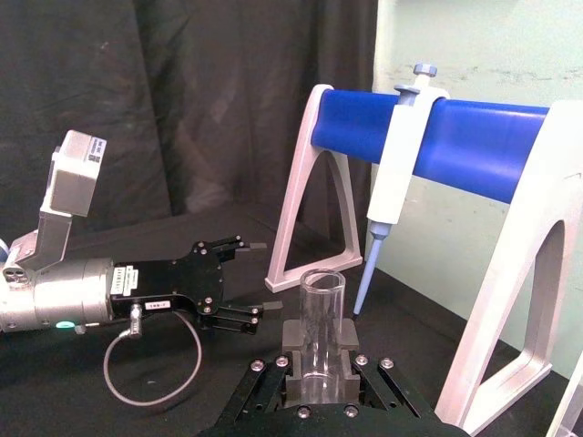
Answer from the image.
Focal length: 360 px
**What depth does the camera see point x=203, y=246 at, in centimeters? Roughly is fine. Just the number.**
37

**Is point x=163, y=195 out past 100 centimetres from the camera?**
No.

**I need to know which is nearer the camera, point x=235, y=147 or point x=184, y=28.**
point x=184, y=28

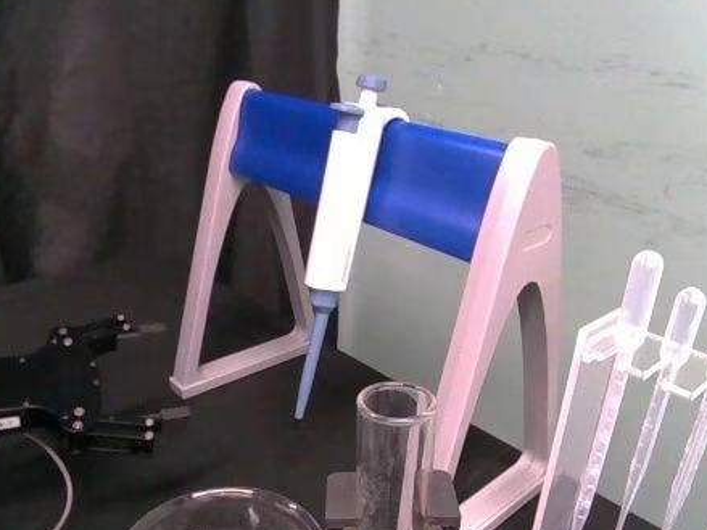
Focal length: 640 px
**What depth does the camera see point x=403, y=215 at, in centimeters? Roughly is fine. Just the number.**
40

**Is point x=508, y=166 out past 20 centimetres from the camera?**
Yes.

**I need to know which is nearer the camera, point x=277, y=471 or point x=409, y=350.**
point x=277, y=471

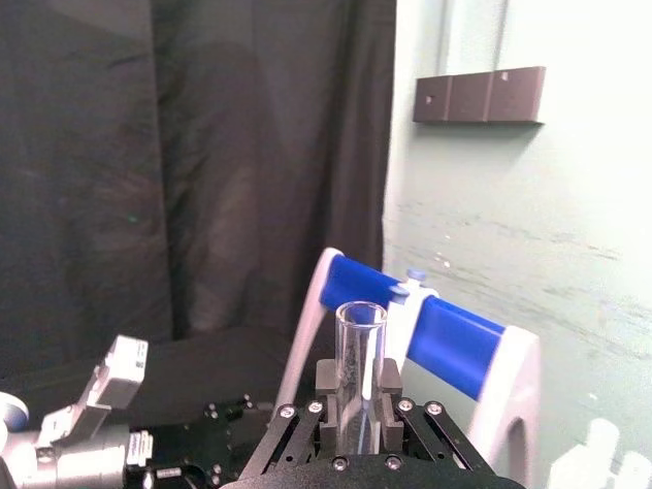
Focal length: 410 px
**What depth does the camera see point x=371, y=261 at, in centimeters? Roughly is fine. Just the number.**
99

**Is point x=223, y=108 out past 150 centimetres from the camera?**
No.

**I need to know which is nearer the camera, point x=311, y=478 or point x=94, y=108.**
point x=311, y=478

